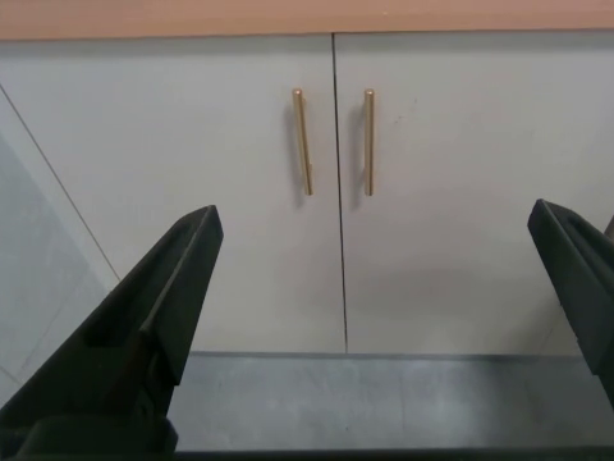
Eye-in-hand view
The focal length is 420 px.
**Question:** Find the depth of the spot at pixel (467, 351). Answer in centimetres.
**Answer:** approximately 81.5 cm

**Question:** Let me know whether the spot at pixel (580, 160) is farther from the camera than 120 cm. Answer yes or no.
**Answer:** no

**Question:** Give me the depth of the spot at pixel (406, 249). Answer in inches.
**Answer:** approximately 24.7 in

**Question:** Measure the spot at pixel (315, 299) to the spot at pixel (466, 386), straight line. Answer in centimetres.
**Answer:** approximately 43.8 cm

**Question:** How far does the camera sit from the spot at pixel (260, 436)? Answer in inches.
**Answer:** approximately 33.7 in

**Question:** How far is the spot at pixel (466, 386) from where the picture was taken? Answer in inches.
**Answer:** approximately 35.0 in

